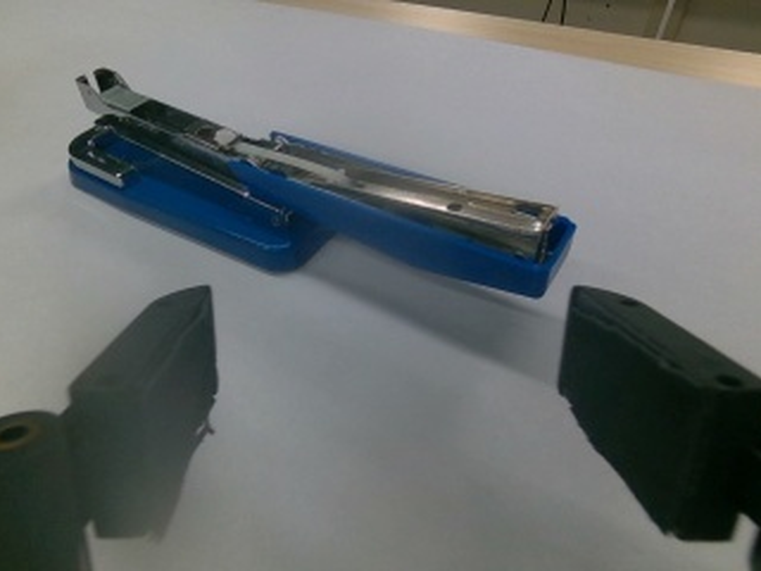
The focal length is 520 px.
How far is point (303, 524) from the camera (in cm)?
12.5
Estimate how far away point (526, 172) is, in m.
0.22
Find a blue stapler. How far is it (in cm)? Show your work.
Location: (260, 196)
Edge pixels: (290, 269), (327, 149)
Size in the image = √((327 - 290)² + (269 - 149)²) = 126 px
Physical size ≈ 4.4 cm
Distance from the camera = focal length × physical size / size in the image = 520 × 4.4 / 126 = 18.2 cm
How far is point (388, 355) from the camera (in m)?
0.16
